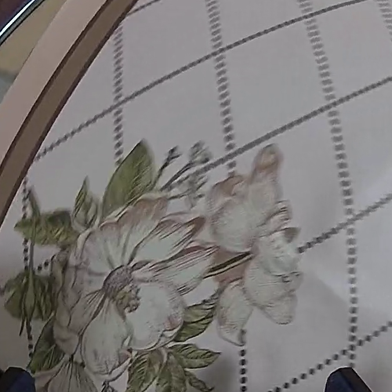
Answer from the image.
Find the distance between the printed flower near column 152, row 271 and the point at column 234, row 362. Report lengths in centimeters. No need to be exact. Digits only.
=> 6
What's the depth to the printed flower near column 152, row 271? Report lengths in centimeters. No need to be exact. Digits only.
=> 17
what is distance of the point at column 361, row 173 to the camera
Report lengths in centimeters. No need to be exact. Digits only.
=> 17
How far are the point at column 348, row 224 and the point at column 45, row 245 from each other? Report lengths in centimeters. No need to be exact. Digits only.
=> 16
